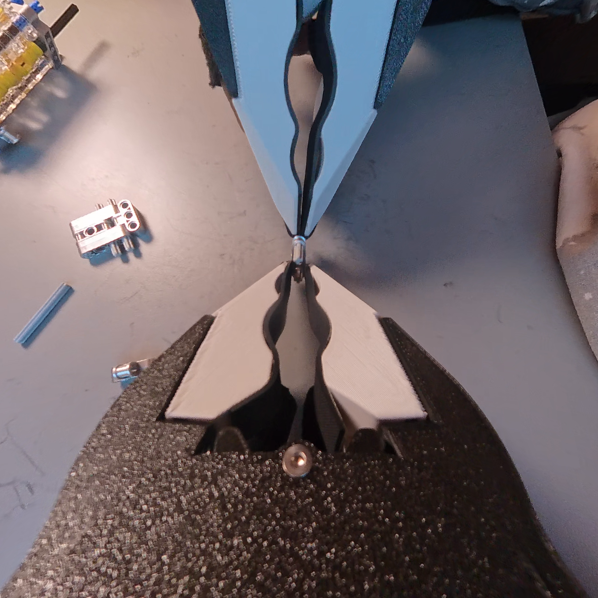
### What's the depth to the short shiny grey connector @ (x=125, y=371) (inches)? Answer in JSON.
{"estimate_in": 5.4}

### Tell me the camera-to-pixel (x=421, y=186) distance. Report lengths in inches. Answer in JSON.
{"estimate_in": 7.0}

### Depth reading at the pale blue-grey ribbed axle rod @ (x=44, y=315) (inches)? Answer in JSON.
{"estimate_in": 6.1}

